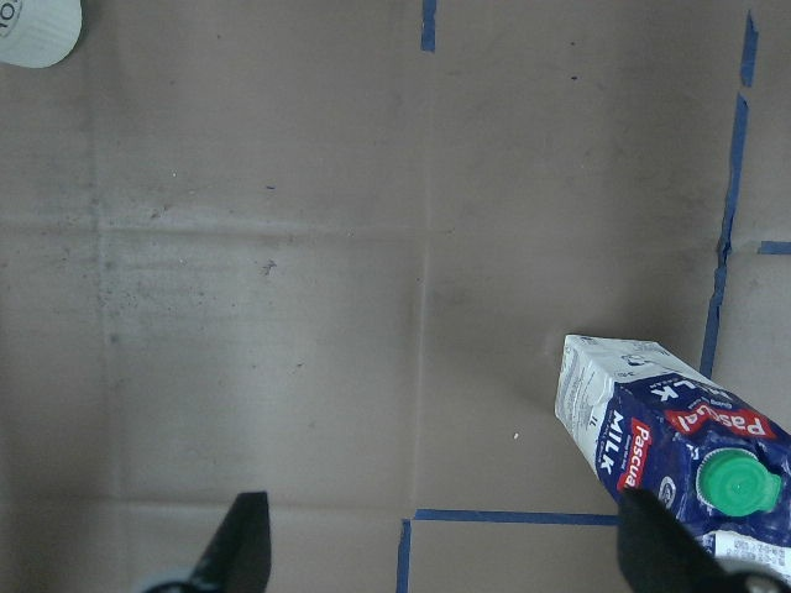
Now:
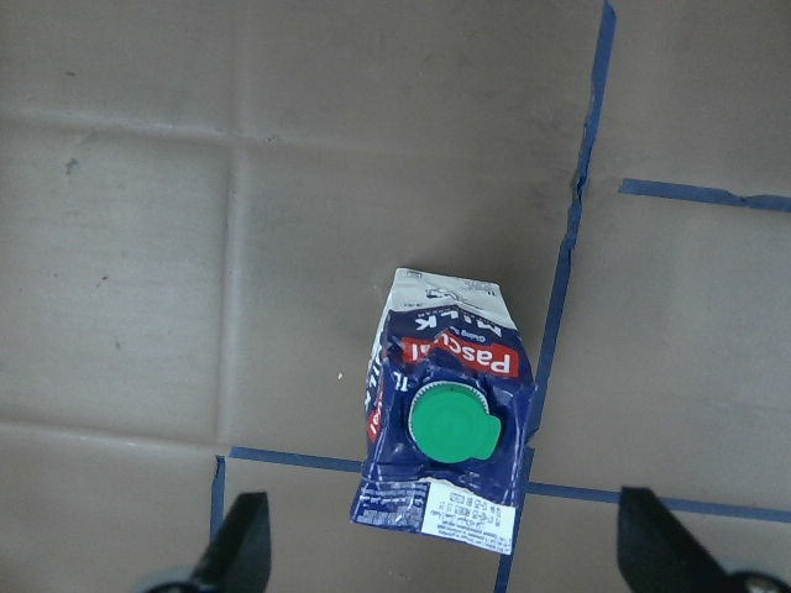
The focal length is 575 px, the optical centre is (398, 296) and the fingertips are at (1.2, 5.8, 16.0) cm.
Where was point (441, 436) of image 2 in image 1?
[733, 495]
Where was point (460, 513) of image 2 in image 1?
[747, 557]
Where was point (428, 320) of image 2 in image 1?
[664, 391]
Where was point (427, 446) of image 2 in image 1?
[722, 505]
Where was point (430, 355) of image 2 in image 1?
[708, 426]
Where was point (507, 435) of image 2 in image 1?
[784, 488]
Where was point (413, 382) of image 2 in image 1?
[703, 451]
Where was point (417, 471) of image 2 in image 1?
[702, 525]
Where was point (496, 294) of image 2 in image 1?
[668, 353]
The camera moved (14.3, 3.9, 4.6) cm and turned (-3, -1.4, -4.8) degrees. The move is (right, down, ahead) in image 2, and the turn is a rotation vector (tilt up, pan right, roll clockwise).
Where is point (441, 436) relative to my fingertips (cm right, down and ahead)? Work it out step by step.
Match in image 1: (733, 495)
Lens distortion: small
Without the rotation = (733, 495) rotated by (3, 1.4, 4.8) degrees = (729, 492)
Disparity in x = 729 - 441 = 288 px
Pixels from centre = 729 - 398 = 331 px
Depth = (focal length × move right - pixels from centre × move ahead) / disparity = (575 × 14.3 - 331 × 4.6) / 288 = (8222.5 - 1522.6) / 288 = 6699.9 / 288 = 23.3 cm
Right of the camera = (x - centre x) × depth / focal length = (441 - 398) × 23.3 / 575 = 1.7 cm
Down from the camera = (y - centre y) × depth / focal length = (436 - 296) × 23.3 / 575 = 5.7 cm
From the fingertips = (right, down, depth) - fingertips = (1.7, 5.7, 23.3) - (1.2, 5.8, 16.0) = (0.5, -0.1, 7.3) cm
If I closed now, would that point be between the fingertips? no
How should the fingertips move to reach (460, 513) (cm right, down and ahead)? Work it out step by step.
Match in image 1: (747, 557)
Lens distortion: small
Without the rotation = (747, 557) rotated by (3, 1.4, 4.8) degrees = (736, 553)
Disparity in x = 736 - 460 = 276 px
Pixels from centre = 736 - 398 = 338 px
Depth = (focal length × move right - pixels from centre × move ahead) / disparity = (575 × 14.3 - 338 × 4.6) / 276 = (8222.5 - 1554.8) / 276 = 6667.7 / 276 = 24.2 cm
Right of the camera = (x - centre x) × depth / focal length = (460 - 398) × 24.2 / 575 = 2.6 cm
Down from the camera = (y - centre y) × depth / focal length = (513 - 296) × 24.2 / 575 = 9.1 cm
From the fingertips = (right, down, depth) - fingertips = (2.6, 9.1, 24.2) - (1.2, 5.8, 16.0) = (1.4, 3.3, 8.2) cm
If I closed now, would that point be between the fingertips? no
